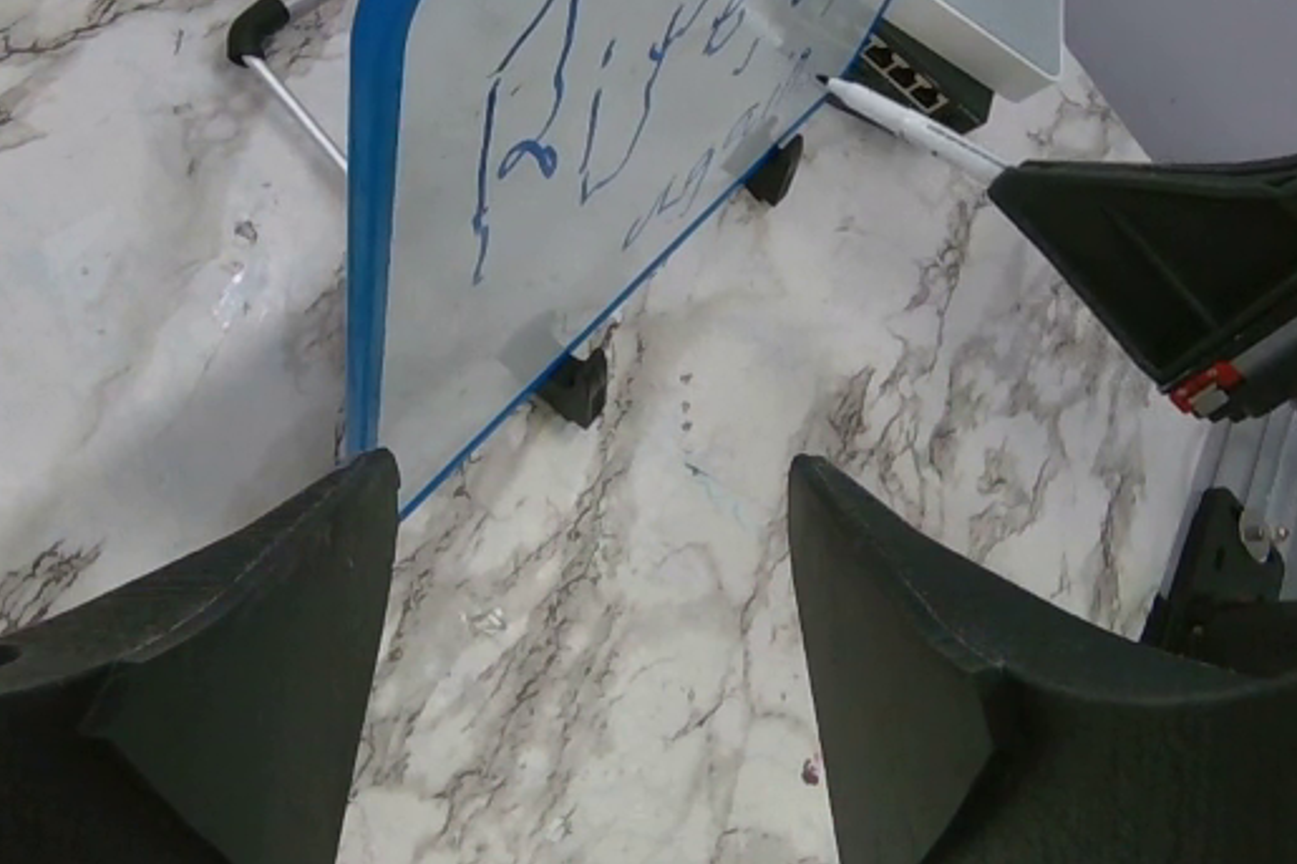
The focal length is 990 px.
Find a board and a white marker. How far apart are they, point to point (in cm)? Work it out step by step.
Board: pixel (608, 11), depth ≈ 17.4 cm
White marker: pixel (865, 102), depth ≈ 34.2 cm
Offset across the image ≈ 8.9 cm
Depth offset = 34.2 - 17.4 = 16.8 cm
Distance = √(offset across the image² + depth offset²) = √(8.9² + 16.8²) = 19.0 cm
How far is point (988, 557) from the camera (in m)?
0.446
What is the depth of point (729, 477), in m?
0.381
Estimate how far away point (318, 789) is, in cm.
11.1
